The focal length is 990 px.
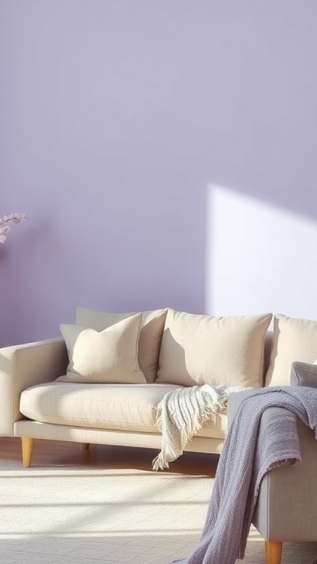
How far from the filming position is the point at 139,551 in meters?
3.71

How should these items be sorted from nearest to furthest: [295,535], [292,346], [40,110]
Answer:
[295,535], [292,346], [40,110]

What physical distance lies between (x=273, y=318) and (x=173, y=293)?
0.66 metres

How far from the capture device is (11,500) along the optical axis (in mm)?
4509

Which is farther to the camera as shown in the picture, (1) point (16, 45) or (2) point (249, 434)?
(1) point (16, 45)

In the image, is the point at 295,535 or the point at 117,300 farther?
the point at 117,300

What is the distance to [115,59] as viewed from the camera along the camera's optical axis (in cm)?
584

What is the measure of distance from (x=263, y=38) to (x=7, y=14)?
166cm

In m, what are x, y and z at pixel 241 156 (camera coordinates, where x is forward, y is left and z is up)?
(5.57, -0.47, 0.71)

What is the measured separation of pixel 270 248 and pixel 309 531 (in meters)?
2.41

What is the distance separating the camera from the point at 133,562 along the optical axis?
11.7 ft

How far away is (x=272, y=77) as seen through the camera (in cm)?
549

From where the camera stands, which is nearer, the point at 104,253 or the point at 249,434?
the point at 249,434

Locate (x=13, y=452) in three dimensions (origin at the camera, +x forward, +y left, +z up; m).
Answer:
(5.62, 0.82, -0.97)

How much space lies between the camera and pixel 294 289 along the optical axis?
5.47 meters

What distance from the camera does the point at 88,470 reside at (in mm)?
5237

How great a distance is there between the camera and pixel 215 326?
530 centimetres

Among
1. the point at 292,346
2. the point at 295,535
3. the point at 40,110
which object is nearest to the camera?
the point at 295,535

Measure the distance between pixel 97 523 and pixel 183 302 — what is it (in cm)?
188

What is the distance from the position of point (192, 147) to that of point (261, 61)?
62cm

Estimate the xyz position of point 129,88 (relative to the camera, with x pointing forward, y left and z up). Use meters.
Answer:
(5.81, 0.17, 1.14)

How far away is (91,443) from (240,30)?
2433mm

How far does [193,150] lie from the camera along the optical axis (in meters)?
5.68
